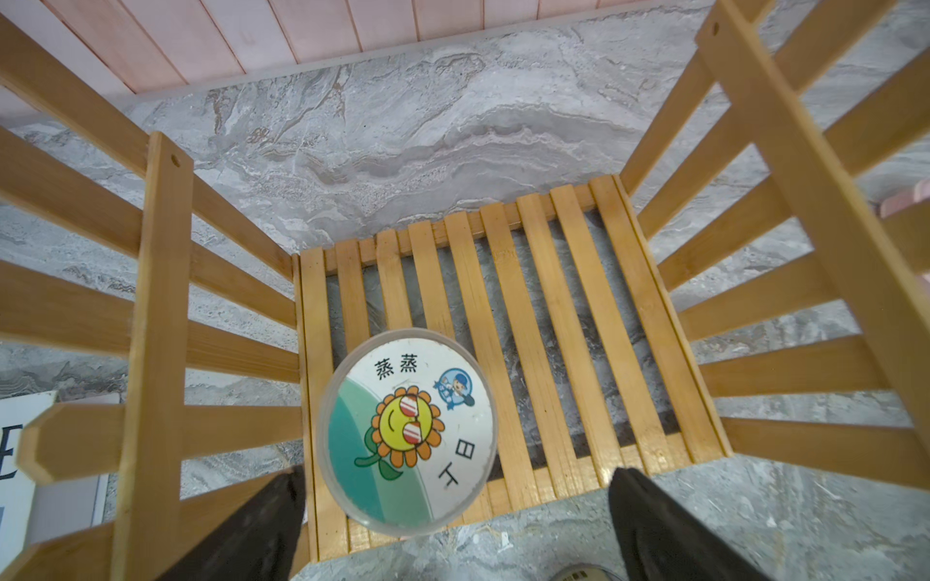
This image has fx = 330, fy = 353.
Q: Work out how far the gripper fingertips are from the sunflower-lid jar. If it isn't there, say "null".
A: Something like 53mm.
